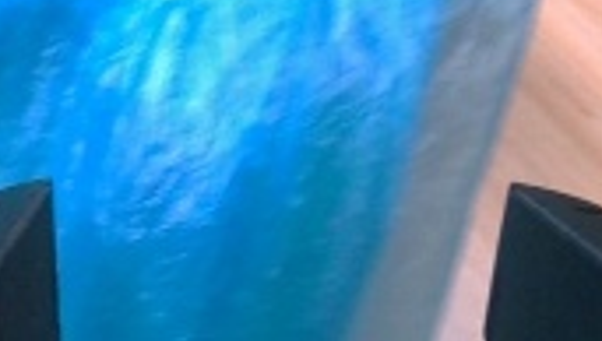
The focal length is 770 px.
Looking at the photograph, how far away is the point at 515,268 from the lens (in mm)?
102

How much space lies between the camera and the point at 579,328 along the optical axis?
3.48 inches

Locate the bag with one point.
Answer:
(195, 240)

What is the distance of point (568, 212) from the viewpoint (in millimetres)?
97

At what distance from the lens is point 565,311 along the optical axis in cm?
9.1

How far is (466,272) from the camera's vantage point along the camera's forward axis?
32.8cm

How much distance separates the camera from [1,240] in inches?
3.05

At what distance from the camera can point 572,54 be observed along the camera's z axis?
414 millimetres
